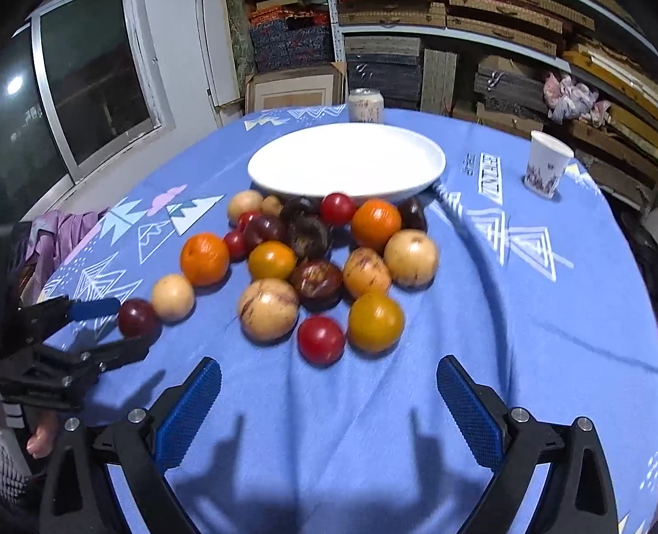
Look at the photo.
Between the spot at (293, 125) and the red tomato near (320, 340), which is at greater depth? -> the spot at (293, 125)
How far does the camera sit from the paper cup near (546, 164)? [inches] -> around 10.1 inches
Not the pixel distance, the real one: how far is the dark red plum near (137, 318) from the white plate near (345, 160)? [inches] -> around 12.8 inches
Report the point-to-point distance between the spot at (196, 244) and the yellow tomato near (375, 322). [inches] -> around 6.4 inches
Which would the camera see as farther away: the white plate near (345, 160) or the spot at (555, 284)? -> the white plate near (345, 160)
